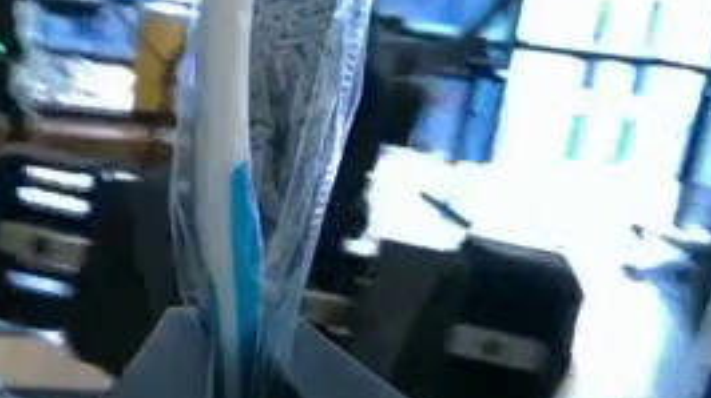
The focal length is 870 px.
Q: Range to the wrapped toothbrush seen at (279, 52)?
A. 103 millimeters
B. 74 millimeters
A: A.
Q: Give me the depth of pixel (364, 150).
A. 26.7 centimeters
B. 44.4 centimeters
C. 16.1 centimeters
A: A.
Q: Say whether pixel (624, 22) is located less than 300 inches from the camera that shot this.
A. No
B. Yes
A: B.
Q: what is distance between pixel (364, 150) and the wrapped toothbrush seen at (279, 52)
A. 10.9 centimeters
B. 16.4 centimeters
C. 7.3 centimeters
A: B.
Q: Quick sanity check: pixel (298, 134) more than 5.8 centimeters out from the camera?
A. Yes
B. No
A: A.
